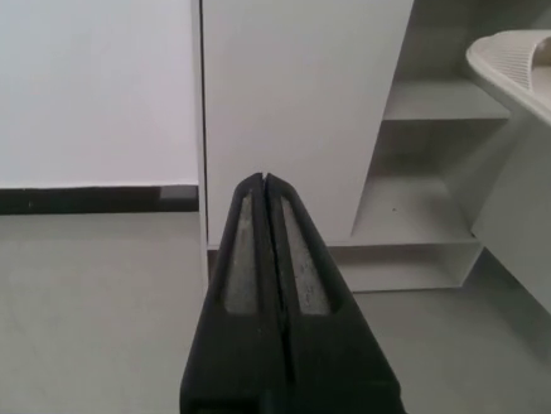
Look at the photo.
Answer this for the image: point column 517, row 174 closer to the camera than point column 133, row 205?

Yep.

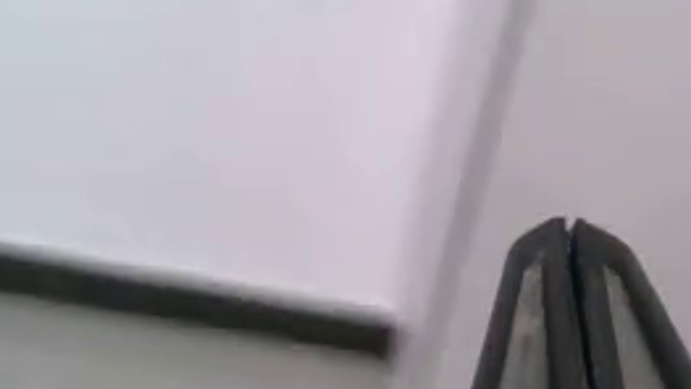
Answer this for the image: point column 119, row 119 closer to the camera than point column 479, row 227?

Nope.

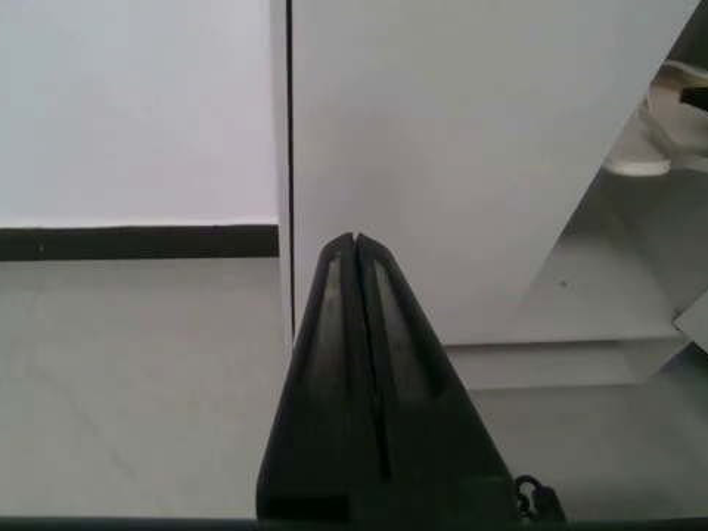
Answer this for the image: point column 241, row 179 closer to the camera than point column 494, row 152?

Nope.

